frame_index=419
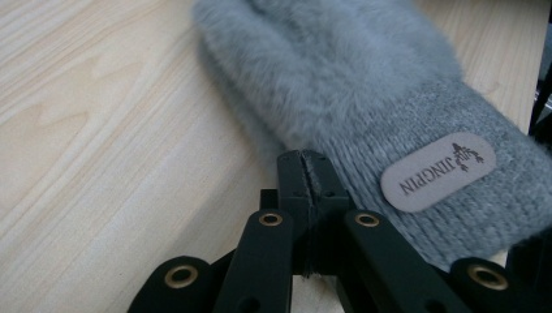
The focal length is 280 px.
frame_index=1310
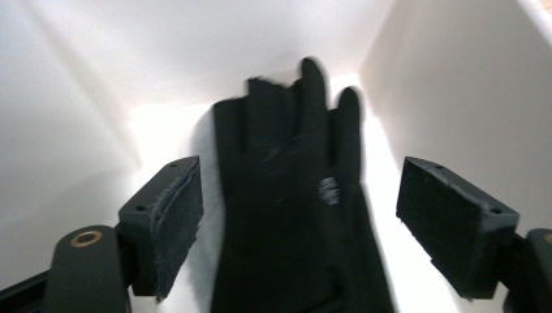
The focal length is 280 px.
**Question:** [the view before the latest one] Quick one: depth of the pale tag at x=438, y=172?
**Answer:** The pale tag at x=438, y=172 is at a depth of 106 mm.

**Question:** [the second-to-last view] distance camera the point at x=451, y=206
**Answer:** The point at x=451, y=206 lies at roughly 98 mm from the camera.

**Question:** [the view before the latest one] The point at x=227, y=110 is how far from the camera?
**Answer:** Relative to the camera, the point at x=227, y=110 sits at a depth of 166 mm.

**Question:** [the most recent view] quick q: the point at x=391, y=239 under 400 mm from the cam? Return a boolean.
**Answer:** true

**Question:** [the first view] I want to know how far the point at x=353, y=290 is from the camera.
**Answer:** The point at x=353, y=290 has a depth from the camera of 70 mm.

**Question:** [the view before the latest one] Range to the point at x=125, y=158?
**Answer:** Judging by eye, the point at x=125, y=158 is 145 mm from the camera.

